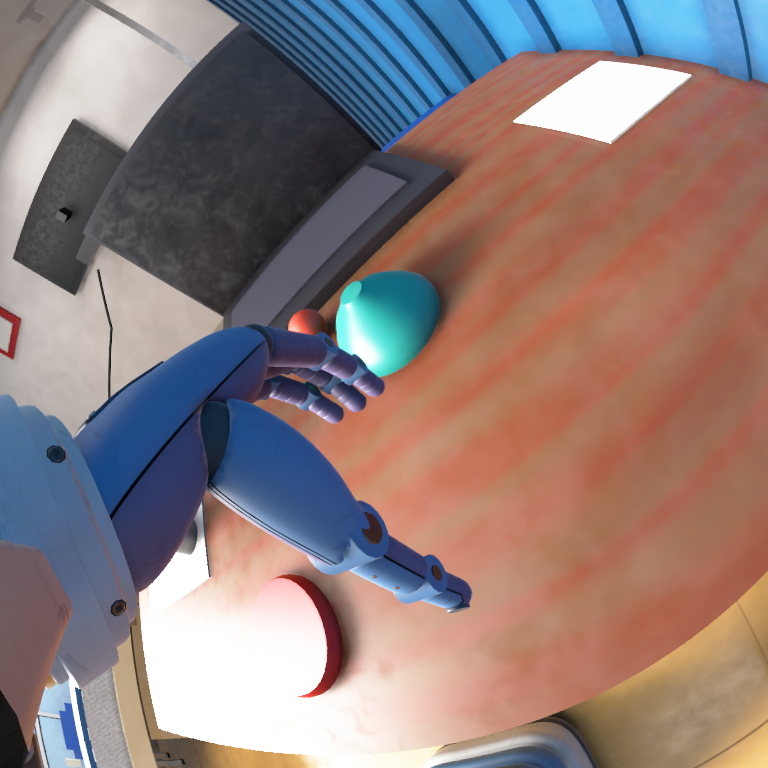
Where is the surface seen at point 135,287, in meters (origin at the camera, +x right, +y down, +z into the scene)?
(-2.126, -0.826, 2.321)

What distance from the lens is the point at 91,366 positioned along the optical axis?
8.366ft

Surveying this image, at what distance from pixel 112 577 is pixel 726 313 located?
0.284 m

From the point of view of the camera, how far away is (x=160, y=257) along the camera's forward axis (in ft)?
1.686

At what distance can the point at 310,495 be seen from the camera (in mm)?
87

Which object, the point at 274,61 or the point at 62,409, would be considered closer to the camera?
the point at 274,61

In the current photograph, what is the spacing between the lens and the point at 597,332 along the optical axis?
0.191m

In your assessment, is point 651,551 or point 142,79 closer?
point 651,551

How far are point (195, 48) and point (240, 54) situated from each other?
2.305m

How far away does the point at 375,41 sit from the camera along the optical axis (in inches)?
28.91

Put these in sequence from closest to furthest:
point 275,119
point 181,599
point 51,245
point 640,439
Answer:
point 640,439 < point 181,599 < point 275,119 < point 51,245

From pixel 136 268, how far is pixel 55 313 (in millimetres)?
1002

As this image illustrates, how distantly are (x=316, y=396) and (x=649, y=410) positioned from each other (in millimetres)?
204

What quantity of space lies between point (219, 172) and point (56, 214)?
99.19 inches

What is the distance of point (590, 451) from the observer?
169 millimetres

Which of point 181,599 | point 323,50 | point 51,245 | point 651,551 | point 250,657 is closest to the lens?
point 651,551

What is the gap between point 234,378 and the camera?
96mm

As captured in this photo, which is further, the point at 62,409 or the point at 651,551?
the point at 62,409

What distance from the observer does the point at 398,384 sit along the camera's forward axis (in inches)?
11.20

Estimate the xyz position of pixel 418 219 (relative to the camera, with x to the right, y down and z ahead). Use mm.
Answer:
(40, -192, 368)

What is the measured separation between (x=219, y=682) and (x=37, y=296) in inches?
137.93

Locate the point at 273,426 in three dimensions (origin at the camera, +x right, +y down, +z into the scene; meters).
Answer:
(-0.029, 0.011, 0.087)

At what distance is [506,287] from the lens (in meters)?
0.252
